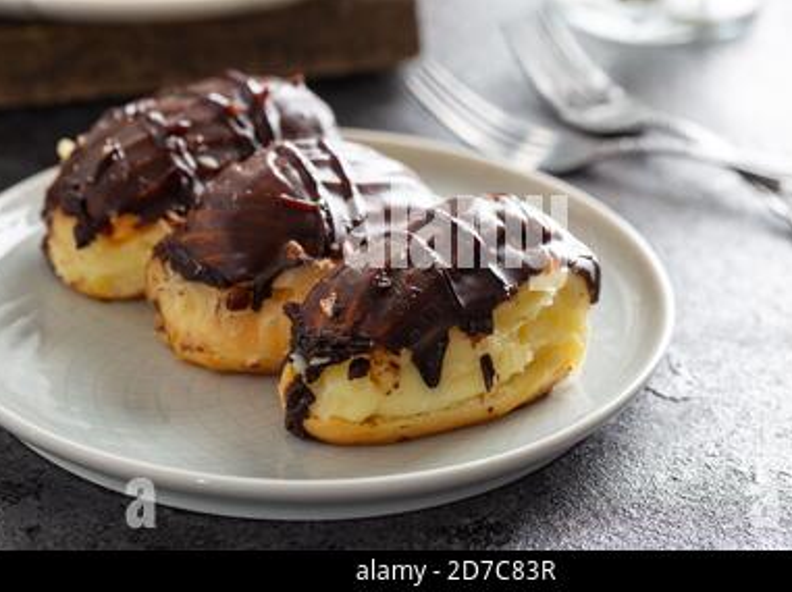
The actual length of the cream filling located at (462, 370) is close to 7.5 cm.
The chocolate eclair located at (439, 325) has a width of 5.3 cm.
The width across the chocolate glaze topping located at (429, 287) works out to 4.3 cm.
